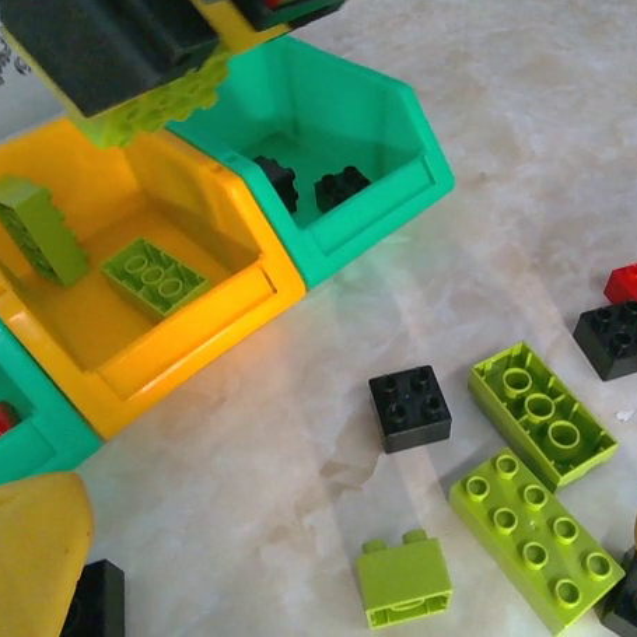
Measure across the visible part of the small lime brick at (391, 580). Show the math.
Actual span ≈ 3.1 cm
Endpoints: (360, 589), (445, 566)
Span in the image = √((445 - 360)² + (589 - 566)²) = 88 px
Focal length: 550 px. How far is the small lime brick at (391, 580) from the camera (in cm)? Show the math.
Depth = focal length × actual span / span in the image = 550 × 3.1 / 88 = 19.4 cm
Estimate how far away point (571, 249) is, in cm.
33.6
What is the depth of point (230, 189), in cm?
27.0
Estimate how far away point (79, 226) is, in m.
0.360
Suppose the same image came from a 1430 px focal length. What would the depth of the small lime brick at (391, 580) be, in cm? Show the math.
Depth = focal length × actual span / span in the image = 1430 × 3.1 / 88 = 50.4 cm
